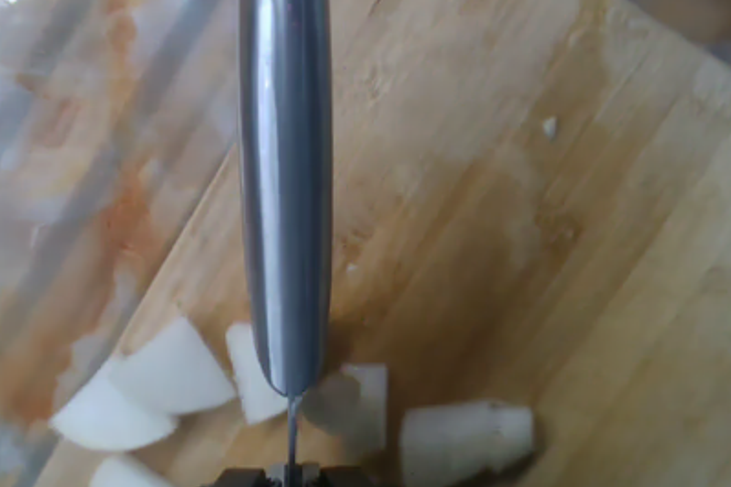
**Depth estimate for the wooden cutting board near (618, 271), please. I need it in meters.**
0.280 m, roughly.

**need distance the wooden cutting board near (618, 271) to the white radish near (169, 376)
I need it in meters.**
About 0.157 m apart.

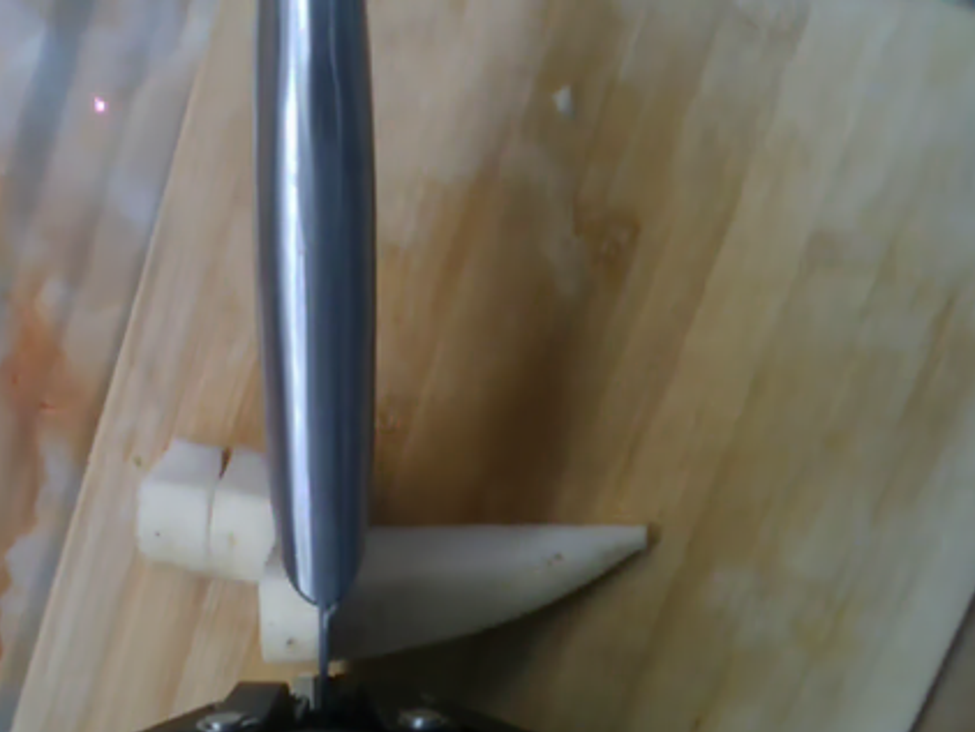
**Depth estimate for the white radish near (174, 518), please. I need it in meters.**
0.260 m, roughly.

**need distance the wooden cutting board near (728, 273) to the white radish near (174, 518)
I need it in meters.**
About 0.154 m apart.

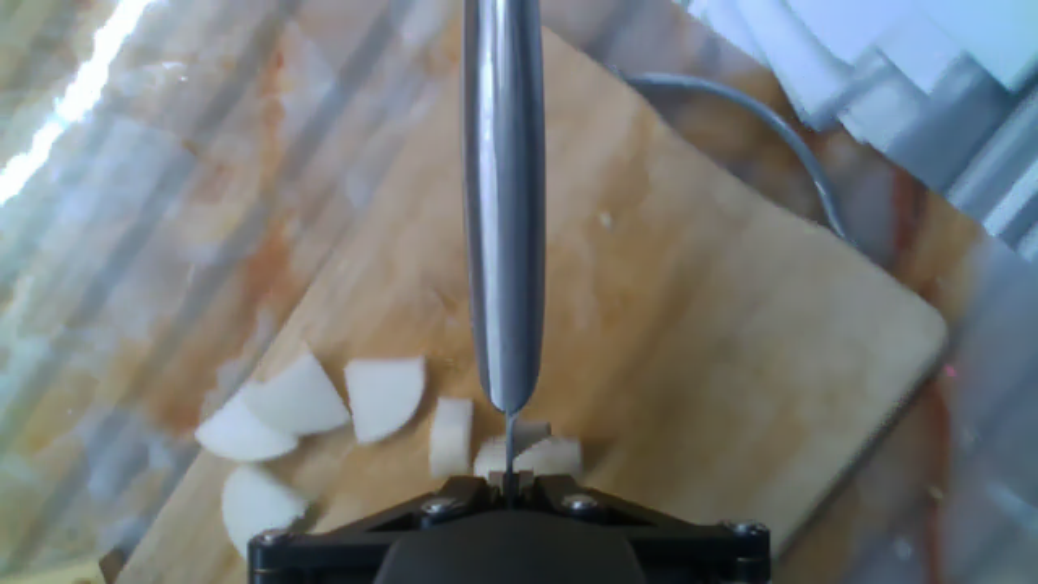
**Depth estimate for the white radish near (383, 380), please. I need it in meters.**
0.320 m, roughly.

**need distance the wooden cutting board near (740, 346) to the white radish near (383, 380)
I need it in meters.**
About 0.156 m apart.

